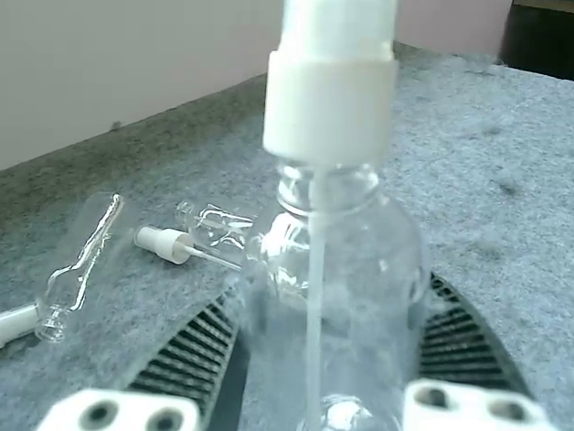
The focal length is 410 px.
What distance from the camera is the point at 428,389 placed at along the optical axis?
0.077 metres

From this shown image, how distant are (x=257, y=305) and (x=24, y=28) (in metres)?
0.400

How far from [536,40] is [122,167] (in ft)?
3.603

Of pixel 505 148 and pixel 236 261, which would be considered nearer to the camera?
pixel 236 261

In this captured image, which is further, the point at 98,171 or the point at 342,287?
the point at 98,171

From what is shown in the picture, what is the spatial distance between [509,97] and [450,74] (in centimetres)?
9.6

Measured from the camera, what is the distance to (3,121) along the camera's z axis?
0.391 meters

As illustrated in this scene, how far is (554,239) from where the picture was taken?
30.1 centimetres

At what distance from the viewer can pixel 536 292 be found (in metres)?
0.262

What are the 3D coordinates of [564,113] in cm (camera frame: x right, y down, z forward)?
(31.0, -11.4, 46.2)

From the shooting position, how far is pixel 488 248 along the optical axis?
0.970 feet

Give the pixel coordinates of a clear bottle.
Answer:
(334, 271)

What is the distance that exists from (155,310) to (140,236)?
0.208 feet

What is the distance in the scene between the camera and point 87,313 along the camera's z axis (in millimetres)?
265

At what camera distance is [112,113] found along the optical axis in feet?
1.516

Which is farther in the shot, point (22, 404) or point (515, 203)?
point (515, 203)

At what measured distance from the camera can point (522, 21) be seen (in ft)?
3.439

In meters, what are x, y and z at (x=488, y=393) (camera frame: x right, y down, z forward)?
(0.037, 0.033, 0.077)
